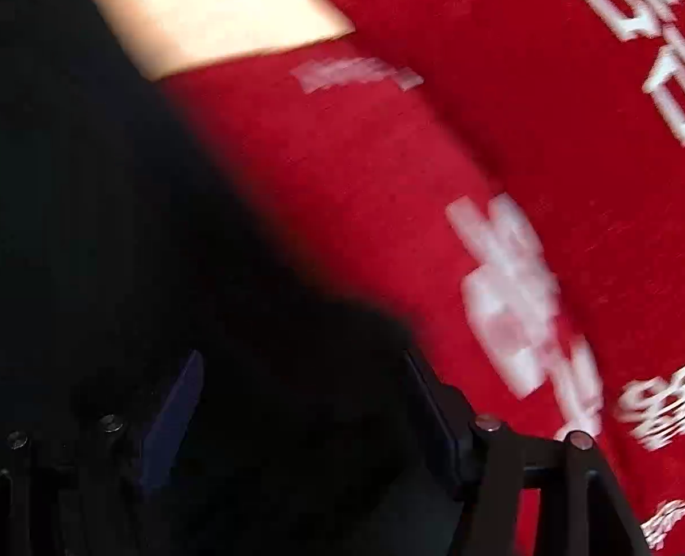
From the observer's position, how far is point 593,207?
0.918 ft

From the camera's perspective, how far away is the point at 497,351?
9.68 inches

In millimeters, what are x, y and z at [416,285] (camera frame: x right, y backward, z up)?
(47, -220, -5)

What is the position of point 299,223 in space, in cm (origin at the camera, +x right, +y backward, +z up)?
(-2.3, -19.1, 3.0)

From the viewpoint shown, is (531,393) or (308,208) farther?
(531,393)

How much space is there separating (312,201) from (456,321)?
12.3 centimetres

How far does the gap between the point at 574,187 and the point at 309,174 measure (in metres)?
0.264

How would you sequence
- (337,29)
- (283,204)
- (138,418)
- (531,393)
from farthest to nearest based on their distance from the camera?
1. (337,29)
2. (531,393)
3. (283,204)
4. (138,418)

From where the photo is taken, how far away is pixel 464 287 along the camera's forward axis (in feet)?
0.815

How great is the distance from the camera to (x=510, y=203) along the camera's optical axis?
1.147ft

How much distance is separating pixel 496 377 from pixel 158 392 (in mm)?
228

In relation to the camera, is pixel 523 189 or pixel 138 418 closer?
pixel 138 418

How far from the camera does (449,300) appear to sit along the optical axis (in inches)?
9.20

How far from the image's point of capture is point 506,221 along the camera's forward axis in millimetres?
336

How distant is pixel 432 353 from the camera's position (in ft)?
0.679

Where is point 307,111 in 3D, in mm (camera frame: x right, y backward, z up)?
(-23, -234, 120)

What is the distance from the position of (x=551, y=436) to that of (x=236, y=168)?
0.335 meters

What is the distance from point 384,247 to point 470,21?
25.9cm

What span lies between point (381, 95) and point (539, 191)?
0.186 metres

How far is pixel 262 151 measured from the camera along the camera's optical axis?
19.7 cm

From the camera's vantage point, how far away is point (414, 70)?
0.331 metres

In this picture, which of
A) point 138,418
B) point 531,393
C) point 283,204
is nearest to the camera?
point 138,418

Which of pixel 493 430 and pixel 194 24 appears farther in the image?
pixel 194 24
